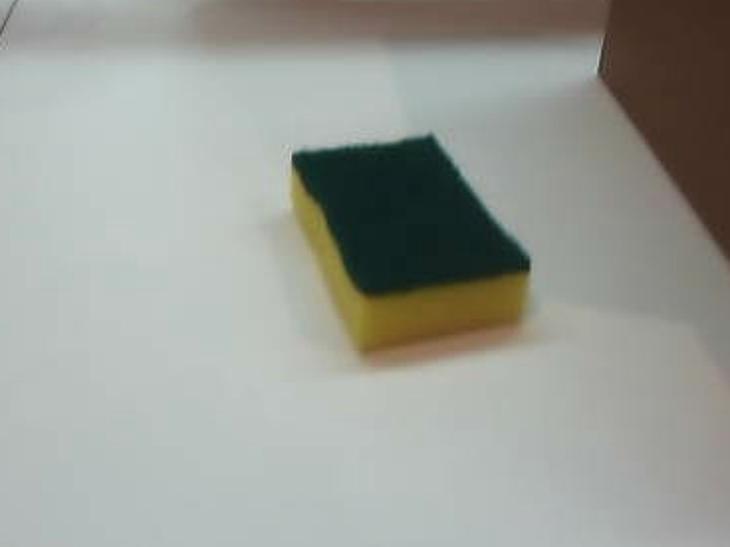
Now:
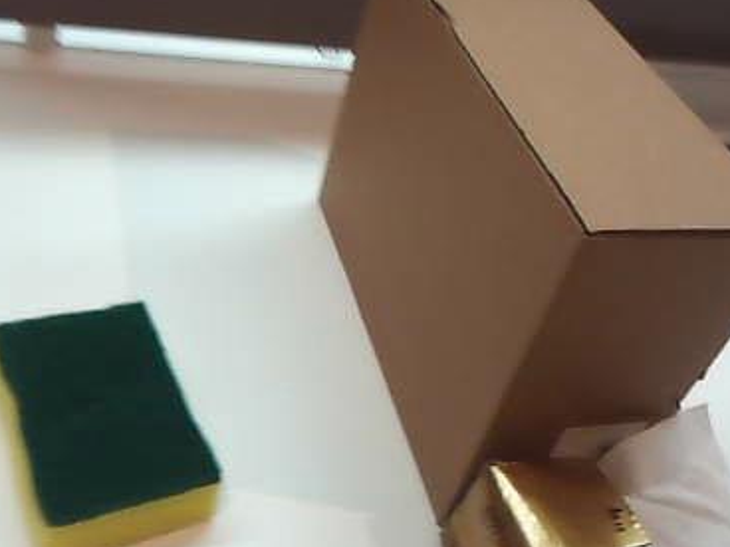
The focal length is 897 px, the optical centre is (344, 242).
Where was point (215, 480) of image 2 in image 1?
[524, 269]
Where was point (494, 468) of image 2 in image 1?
out of view
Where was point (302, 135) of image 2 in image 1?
[575, 30]
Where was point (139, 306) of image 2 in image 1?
[431, 139]
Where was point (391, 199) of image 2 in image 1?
[689, 17]
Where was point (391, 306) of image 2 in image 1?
[698, 131]
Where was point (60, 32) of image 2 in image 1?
out of view
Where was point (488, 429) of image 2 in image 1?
out of view
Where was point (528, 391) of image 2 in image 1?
out of view
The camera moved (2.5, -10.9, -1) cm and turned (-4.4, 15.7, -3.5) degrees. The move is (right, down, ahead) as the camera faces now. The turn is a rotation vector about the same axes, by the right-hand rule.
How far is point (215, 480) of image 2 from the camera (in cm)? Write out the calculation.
Match in image 1: (524, 269)
Lens distortion: small
Corrected for the turn = (524, 269) rotated by (4.4, -15.7, 3.5) degrees = (276, 203)
Shift in y = 203 - 480 = -277 px
Pixels from centre = 203 - 242 = -39 px
Depth = (focal length * move down - pixels from centre * move ahead) / shift = (897 * (-10.9) - (-39) * (-1)) / (-277) = (-9777.3 - 39) / (-277) = -9816.3 / (-277) = 35.4 cm
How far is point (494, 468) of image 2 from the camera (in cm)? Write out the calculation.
Match in image 1: out of view, so can't triangulate
Depth ~ 36.0 cm
